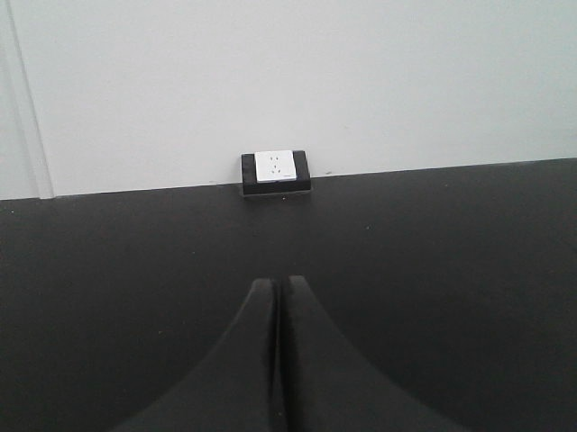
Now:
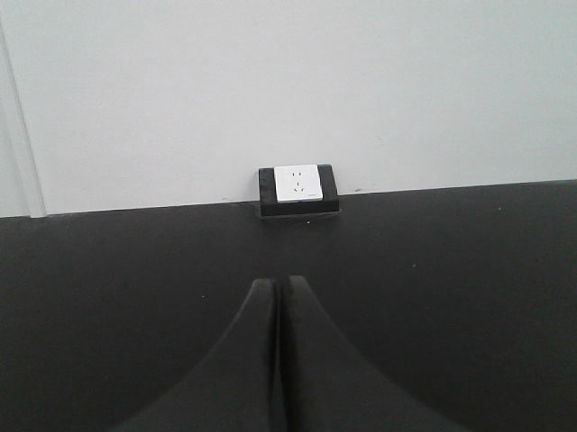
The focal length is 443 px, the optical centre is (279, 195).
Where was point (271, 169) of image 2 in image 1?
[252, 155]
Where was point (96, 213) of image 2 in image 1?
[99, 195]
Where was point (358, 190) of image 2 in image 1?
[328, 173]
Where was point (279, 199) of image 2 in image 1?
[259, 179]
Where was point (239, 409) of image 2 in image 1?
on the gripper
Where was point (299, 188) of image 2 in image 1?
[276, 170]
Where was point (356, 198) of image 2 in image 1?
[326, 179]
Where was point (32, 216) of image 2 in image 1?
[42, 198]
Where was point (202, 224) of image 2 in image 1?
[192, 201]
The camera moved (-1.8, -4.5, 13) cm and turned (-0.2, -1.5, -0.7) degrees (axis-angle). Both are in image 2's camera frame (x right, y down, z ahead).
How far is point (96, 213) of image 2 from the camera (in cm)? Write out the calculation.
Same point in image 1: (99, 195)
Lens distortion: small
Without the rotation = (99, 195) rotated by (0.2, 1.5, 0.7) degrees = (112, 191)
Disparity in y = 191 − 213 = -22 px
Pixels from centre = 191 − 195 = -4 px
Depth = (focal length × move down − pixels from centre × move ahead) ÷ disparity = (443 × (-4.5) − (-4) × 13) ÷ (-22) = (-1993.5 − (-52)) ÷ (-22) = -1941.5 ÷ (-22) = 88.2 cm
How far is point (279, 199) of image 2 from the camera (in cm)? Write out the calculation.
Same point in image 1: (259, 179)
Lens distortion: small
Without the rotation = (259, 179) rotated by (0.2, 1.5, 0.7) degrees = (271, 177)
Disparity in y = 177 − 199 = -22 px
Pixels from centre = 177 − 195 = -18 px
Depth = (focal length × move down − pixels from centre × move ahead) ÷ disparity = (443 × (-4.5) − (-18) × 13) ÷ (-22) = (-1993.5 − (-234)) ÷ (-22) = -1759.5 ÷ (-22) = 80.0 cm
